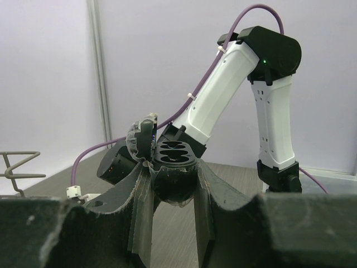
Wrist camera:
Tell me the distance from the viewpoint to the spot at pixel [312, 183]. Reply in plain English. The spot at pixel [312, 183] has a depth from the camera of 674 millimetres.
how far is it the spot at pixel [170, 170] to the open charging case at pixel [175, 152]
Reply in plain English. Between the spot at pixel [170, 170] and the open charging case at pixel [175, 152], the distance is 24 millimetres.
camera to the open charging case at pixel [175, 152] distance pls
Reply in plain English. The open charging case at pixel [175, 152] lies at roughly 128 millimetres from the camera.
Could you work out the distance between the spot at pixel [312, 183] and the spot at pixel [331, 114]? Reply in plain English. distance from the spot at pixel [312, 183] to the spot at pixel [331, 114] is roughly 238 millimetres
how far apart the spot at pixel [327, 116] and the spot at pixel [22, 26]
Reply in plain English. Between the spot at pixel [327, 116] and the spot at pixel [22, 26], the distance is 1014 millimetres.
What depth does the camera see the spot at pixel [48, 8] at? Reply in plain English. In this image, the depth of the spot at pixel [48, 8] is roughly 741 millimetres.
